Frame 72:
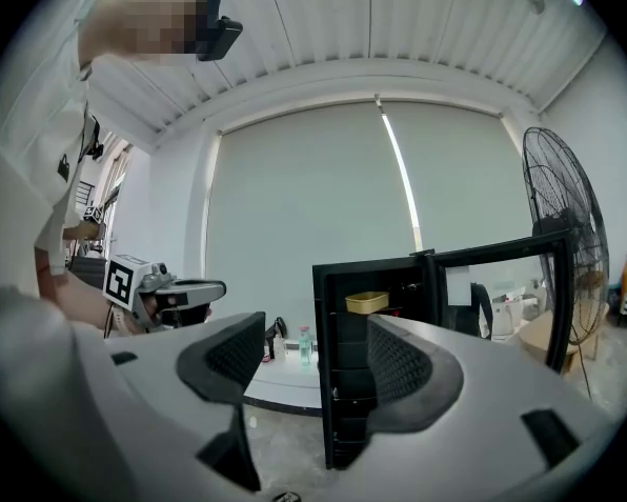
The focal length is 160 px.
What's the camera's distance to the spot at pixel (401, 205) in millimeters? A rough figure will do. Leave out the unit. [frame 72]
1038
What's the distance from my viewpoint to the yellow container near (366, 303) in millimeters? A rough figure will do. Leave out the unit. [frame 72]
499
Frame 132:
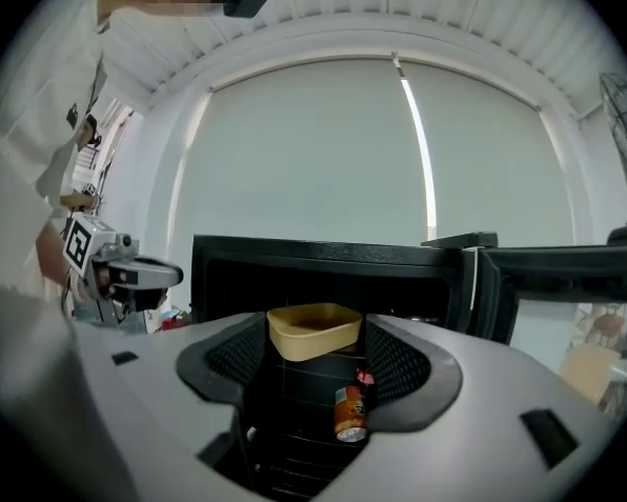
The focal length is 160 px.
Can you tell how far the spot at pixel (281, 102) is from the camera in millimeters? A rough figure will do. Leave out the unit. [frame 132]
835
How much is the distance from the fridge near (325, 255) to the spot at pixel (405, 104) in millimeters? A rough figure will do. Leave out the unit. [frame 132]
1180
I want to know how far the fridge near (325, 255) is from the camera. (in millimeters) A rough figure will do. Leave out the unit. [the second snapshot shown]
174
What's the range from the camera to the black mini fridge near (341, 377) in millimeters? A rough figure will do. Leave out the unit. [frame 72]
703
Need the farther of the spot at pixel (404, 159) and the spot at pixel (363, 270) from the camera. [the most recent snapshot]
spot at pixel (404, 159)
